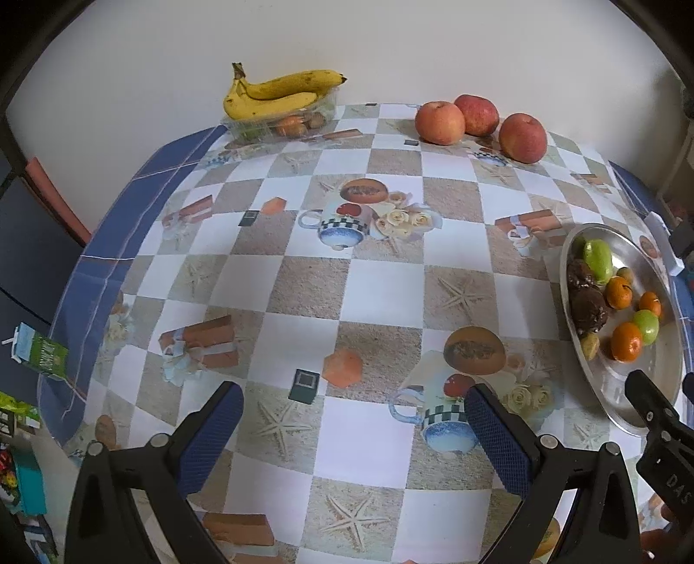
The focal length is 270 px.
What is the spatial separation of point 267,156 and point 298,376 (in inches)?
12.81

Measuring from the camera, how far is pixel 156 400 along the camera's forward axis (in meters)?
0.20

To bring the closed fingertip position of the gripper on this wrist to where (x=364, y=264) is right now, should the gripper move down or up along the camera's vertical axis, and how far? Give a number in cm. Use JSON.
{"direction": "up", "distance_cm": 7.2}

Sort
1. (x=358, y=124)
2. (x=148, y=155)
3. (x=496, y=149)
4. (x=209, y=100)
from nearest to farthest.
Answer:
(x=496, y=149)
(x=358, y=124)
(x=209, y=100)
(x=148, y=155)

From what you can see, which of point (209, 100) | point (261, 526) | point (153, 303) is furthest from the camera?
point (209, 100)

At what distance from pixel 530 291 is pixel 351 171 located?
24.4cm

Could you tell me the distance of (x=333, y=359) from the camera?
203mm

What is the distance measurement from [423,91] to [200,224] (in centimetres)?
44.4

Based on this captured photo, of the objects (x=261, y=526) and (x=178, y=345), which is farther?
(x=178, y=345)

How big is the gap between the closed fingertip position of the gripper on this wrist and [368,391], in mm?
66

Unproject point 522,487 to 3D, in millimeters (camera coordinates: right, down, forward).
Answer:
(52, 56, 54)

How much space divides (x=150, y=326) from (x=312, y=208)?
0.23 metres

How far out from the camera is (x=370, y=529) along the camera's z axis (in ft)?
0.46

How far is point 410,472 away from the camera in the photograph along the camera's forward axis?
15.9 centimetres

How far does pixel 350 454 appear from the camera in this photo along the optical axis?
0.555 feet

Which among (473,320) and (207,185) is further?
(207,185)

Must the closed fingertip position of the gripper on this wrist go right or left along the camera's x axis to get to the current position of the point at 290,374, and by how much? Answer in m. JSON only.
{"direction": "left", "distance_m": 0.047}

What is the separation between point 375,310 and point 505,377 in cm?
12.1

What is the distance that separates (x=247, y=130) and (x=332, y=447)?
0.47m

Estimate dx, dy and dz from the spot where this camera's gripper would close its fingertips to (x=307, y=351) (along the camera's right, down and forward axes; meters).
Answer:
(-0.035, 0.002, 0.077)

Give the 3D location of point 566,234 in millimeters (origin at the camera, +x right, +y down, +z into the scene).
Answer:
(254, -84, 230)

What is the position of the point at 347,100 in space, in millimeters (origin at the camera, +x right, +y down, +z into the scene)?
(-7, -395, 403)

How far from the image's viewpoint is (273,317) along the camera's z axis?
225mm

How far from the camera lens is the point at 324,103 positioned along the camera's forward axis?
0.33 metres

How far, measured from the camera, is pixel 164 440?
0.06 meters

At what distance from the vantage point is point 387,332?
20.9 centimetres
